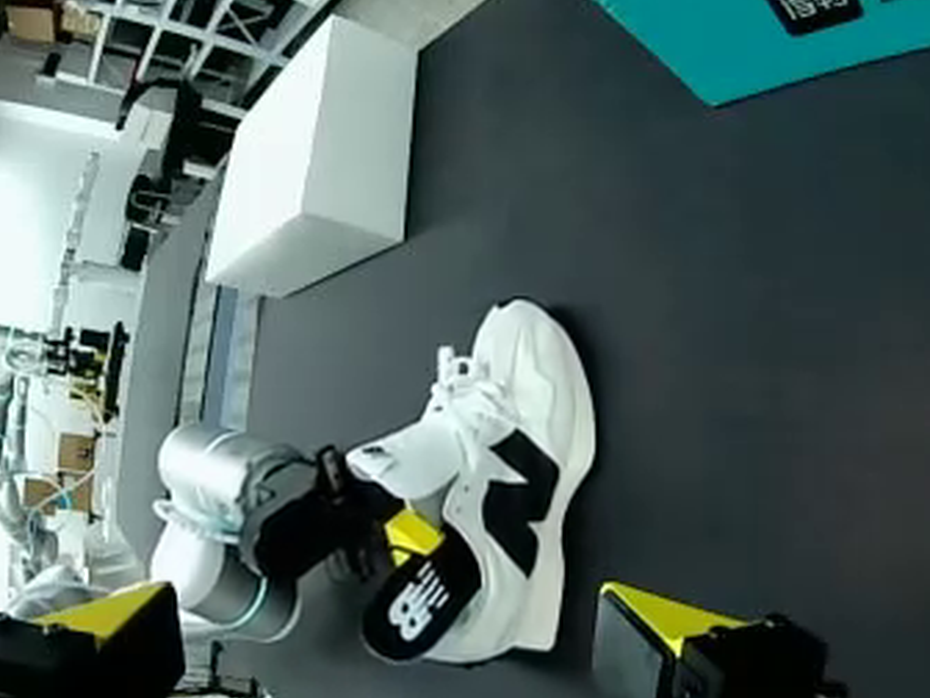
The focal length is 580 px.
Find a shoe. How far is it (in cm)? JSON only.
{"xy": [494, 463], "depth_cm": 40.5}
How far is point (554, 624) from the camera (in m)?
0.414
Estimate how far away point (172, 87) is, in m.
3.393
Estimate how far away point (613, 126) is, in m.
0.443
